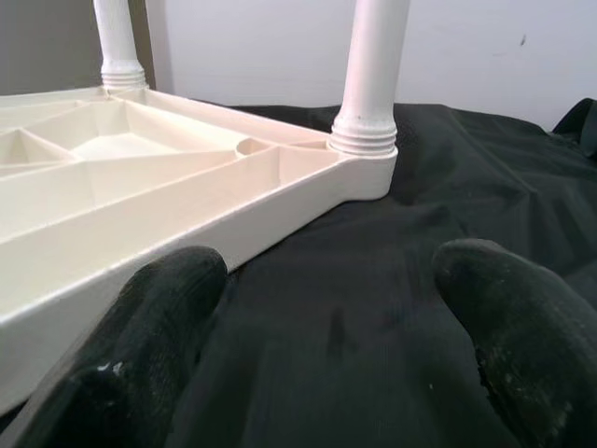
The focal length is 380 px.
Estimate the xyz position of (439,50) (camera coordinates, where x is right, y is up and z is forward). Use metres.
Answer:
(0.178, 0.211, 0.471)

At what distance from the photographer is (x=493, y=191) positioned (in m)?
0.251

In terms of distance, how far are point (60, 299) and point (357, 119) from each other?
199mm

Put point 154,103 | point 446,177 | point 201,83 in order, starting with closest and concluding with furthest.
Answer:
1. point 446,177
2. point 154,103
3. point 201,83

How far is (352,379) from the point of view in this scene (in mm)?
128

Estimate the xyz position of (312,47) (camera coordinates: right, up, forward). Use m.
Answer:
(0.020, 0.228, 0.499)

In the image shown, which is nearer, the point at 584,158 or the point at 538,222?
the point at 538,222

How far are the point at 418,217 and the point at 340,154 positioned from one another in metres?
0.066

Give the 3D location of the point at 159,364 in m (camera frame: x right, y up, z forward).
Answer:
(-0.024, -0.025, 0.064)

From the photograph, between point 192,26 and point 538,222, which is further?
point 192,26

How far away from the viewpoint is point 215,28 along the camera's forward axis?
1.714ft

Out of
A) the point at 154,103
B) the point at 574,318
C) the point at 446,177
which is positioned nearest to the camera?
the point at 574,318

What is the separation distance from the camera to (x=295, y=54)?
1.669 feet

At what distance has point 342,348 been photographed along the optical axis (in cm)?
14.1

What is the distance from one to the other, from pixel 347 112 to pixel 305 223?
85mm

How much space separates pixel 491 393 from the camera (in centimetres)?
7.7

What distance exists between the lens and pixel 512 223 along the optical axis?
0.723 ft

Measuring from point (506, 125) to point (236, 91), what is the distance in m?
0.356

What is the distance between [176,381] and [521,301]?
0.066 meters

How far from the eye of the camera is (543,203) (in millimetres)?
236

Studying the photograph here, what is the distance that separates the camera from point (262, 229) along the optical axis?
200 mm

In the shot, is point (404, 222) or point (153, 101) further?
point (153, 101)

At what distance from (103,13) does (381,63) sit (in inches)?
12.64
